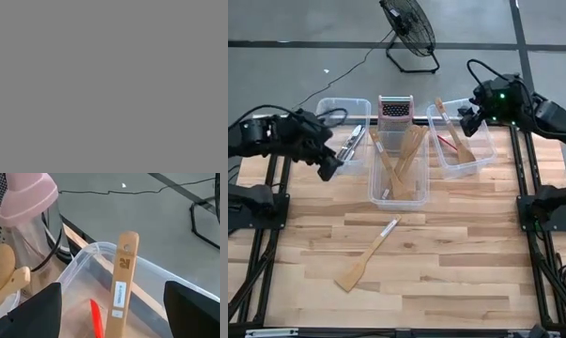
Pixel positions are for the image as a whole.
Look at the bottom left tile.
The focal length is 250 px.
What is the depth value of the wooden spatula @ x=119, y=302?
10.8 in
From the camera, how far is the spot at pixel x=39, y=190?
9.7 in
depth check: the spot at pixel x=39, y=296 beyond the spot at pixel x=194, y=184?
No
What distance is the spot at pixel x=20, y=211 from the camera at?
9.6 in
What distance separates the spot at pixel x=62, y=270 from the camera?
16.8 in
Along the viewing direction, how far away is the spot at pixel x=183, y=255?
61.4 in
